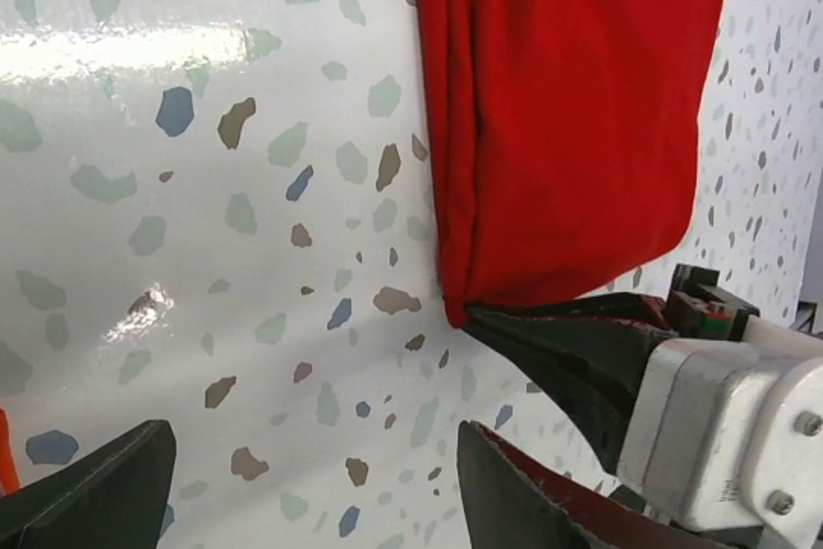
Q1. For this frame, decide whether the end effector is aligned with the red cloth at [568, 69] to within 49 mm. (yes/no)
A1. No

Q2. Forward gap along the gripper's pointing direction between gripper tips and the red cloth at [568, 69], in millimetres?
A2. 202 mm

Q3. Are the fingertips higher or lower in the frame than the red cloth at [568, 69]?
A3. Lower

